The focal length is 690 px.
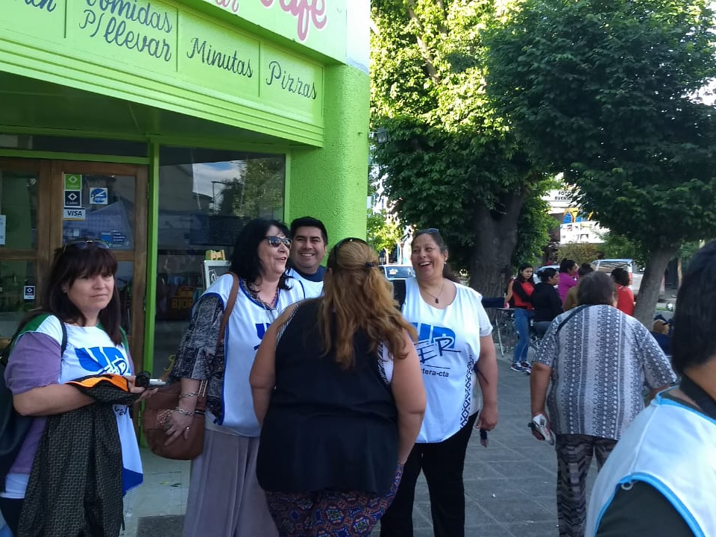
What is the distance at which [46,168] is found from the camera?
5472 millimetres

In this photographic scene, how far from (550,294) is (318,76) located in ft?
20.7

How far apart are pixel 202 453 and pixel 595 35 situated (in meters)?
10.7

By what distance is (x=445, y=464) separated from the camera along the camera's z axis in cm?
373

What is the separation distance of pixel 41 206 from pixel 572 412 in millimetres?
4237

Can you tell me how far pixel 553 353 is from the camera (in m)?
3.88

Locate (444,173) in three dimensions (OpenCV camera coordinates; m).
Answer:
(2.10, -2.32, 16.81)

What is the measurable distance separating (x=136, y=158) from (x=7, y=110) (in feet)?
3.53

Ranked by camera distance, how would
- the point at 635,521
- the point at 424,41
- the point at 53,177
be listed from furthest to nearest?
the point at 424,41 → the point at 53,177 → the point at 635,521

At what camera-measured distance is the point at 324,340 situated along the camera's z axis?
2486mm

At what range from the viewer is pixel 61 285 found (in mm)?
2732

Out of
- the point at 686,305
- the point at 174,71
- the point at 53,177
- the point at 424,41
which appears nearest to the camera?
the point at 686,305

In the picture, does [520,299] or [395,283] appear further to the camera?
[520,299]

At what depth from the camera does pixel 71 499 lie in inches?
101

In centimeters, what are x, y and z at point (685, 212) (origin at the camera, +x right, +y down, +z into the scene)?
(521, -90, 1091)

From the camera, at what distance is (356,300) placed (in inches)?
101

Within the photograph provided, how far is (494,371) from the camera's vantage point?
3937 mm

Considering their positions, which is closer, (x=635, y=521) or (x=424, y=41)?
(x=635, y=521)

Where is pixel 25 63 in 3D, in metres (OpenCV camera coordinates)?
(-1.79, -1.10, 3.73)

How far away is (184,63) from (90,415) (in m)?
2.88

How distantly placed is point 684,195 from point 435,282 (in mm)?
8397

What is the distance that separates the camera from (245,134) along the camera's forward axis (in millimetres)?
5510

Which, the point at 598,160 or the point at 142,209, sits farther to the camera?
the point at 598,160
